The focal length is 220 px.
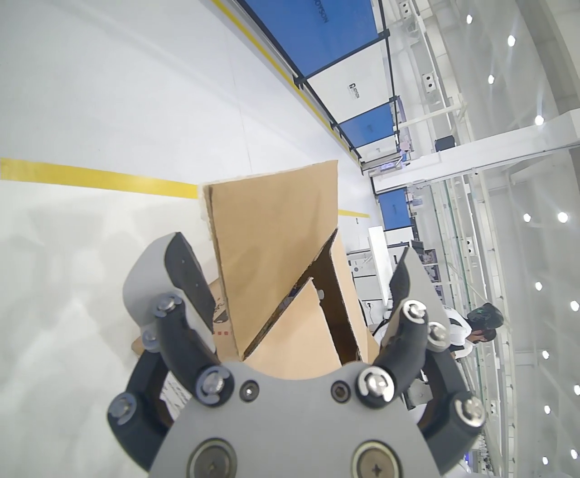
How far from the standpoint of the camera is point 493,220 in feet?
17.24

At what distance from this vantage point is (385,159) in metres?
5.62

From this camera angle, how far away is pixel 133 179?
2.724 feet

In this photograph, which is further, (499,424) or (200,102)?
(499,424)

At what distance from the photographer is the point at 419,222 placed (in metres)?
6.22

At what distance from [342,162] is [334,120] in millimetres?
761

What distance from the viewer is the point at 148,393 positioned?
2.75 inches

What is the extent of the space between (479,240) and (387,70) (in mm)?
5002

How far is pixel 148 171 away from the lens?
0.89 m

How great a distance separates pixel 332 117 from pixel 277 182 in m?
4.15

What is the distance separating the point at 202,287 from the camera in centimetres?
10.2

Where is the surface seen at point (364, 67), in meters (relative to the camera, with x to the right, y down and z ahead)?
(0.858, -2.184, 2.651)

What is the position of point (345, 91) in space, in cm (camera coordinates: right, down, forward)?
(71.6, -213.7, 306.0)

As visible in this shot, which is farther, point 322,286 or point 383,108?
point 383,108

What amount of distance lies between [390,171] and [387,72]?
3.52 m

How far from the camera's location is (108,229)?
0.737ft

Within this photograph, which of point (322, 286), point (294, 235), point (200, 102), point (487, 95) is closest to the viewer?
point (294, 235)

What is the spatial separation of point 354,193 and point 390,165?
2.25 metres

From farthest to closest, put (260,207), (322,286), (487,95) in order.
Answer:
(487,95), (322,286), (260,207)

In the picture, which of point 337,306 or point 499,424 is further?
point 499,424

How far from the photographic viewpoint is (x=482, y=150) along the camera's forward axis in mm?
4680

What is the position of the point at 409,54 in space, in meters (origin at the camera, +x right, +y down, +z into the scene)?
(2.602, -4.258, 4.681)

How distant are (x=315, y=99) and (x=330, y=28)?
1.24m
